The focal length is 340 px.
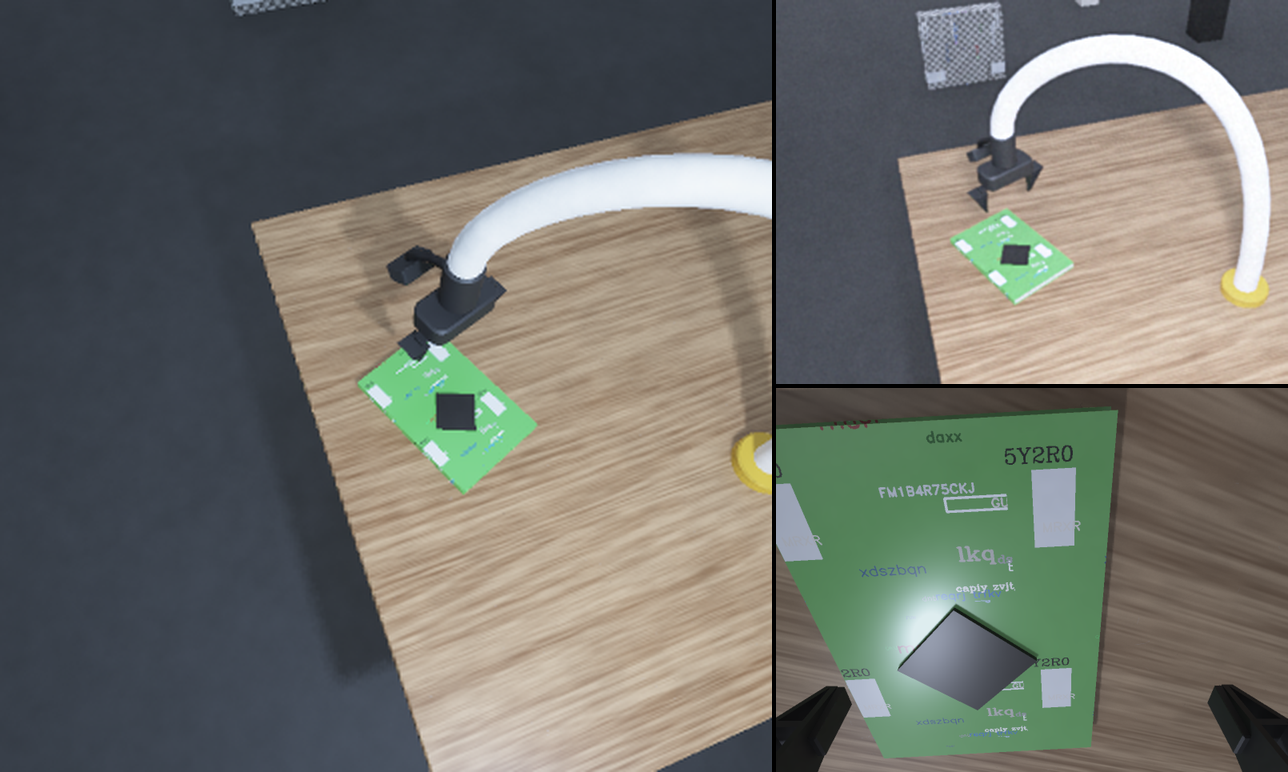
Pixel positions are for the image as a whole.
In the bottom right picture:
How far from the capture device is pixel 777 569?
182 mm

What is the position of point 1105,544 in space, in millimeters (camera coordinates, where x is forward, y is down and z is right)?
(165, -17, 36)

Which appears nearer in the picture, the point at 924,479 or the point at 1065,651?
the point at 924,479

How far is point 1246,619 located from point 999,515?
6.50 inches

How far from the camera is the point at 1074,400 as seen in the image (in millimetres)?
143

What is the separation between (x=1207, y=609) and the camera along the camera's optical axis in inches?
8.09

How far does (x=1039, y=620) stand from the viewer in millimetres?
189

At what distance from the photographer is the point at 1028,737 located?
248mm

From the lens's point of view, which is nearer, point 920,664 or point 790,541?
point 790,541

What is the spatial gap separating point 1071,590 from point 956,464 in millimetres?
83

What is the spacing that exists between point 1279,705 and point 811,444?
332mm

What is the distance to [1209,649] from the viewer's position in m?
0.22

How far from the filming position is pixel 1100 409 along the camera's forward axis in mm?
144

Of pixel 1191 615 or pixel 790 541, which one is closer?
pixel 790 541

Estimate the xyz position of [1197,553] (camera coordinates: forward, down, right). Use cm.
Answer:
(18.4, -1.4, 8.9)

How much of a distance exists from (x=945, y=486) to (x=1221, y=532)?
0.14 m

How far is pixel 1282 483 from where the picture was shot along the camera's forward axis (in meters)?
0.17
